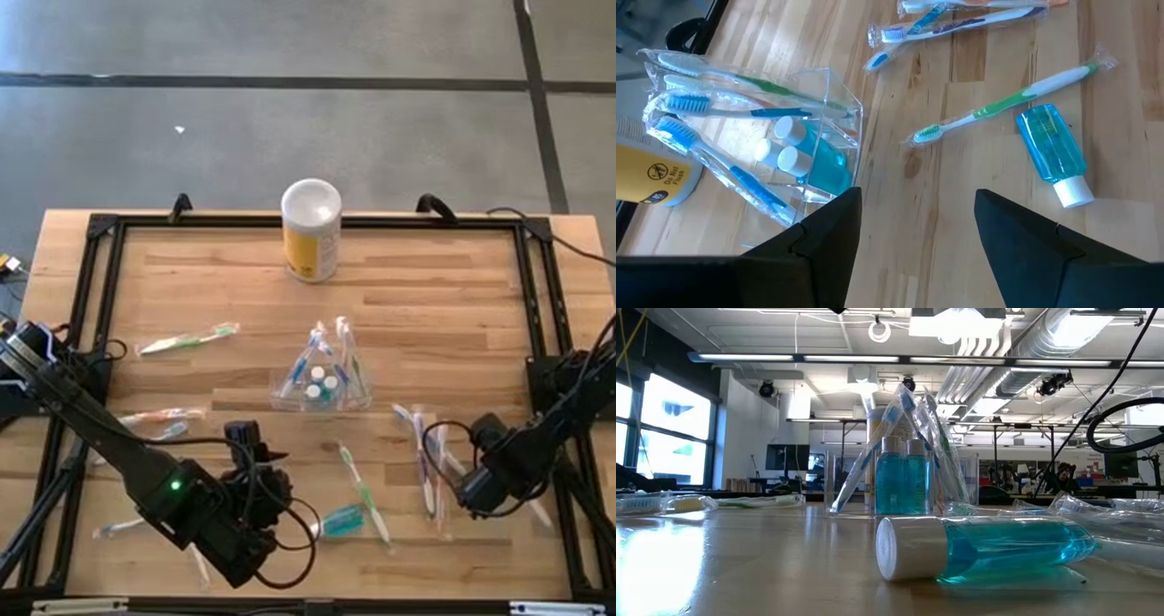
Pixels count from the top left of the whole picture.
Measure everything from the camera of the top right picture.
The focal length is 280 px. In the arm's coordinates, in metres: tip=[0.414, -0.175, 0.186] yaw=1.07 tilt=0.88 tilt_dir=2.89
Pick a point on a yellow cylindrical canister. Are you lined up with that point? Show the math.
Yellow cylindrical canister: pixel (655, 175)
Spot straight below the gripper: (957, 261)
Error right in the image ≈ -0.380 m
Error up in the image ≈ 0.119 m
Image right, in the arm's axes = (cos(yaw), sin(yaw)) = (cos(1.07), sin(1.07)) = (0.480, 0.877)
Image up, in the arm's axes = (-sin(yaw), cos(yaw)) = (-0.877, 0.480)
Move = error right × image right + error up × image up = -0.380 × (0.480, 0.877) + 0.119 × (-0.877, 0.480) = (-0.287, -0.276) m
Target = tip + move = (0.414, -0.175) + (-0.287, -0.276) = (0.127, -0.451) m
Distance to move = √((-0.287)² + (-0.276)²) = 0.398 m
Lined up (within 0.02 m)? 0.398 ≥ 0.02, so no
